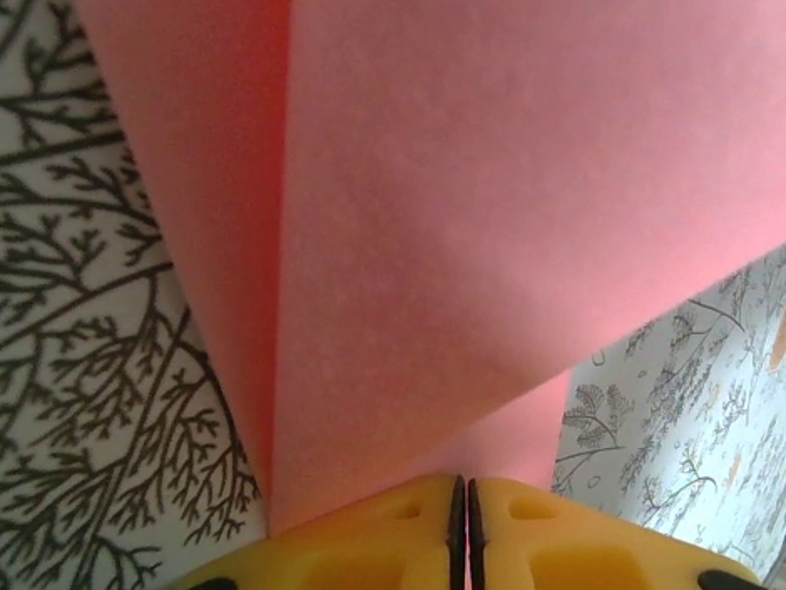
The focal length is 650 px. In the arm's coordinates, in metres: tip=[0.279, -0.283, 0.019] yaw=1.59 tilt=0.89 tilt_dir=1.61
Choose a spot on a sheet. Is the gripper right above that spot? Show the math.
Sheet: at (582, 116)
Where the gripper would land: (437, 488)
Offset right in the picture ~ 0.019 m
Offset up in the picture ~ 0.054 m
Picture right, in the arm's axes = (cos(yaw), sin(yaw)) = (cos(1.59), sin(1.59)) = (-0.019, 1.000)
Picture up, in the arm's axes = (-sin(yaw), cos(yaw)) = (-1.000, -0.019)
Move = offset right * picture right + offset up * picture up = 0.019 * (-0.019, 1.000) + 0.054 * (-1.000, -0.019) = (-0.054, 0.018) m
Target = tip + move = (0.279, -0.283) + (-0.054, 0.018) = (0.225, -0.265) m
Length of the move = sqrt((-0.054)**2 + 0.018**2) = 0.057 m
Lined up (within 0.02 m)? 0.057 >= 0.02, so no
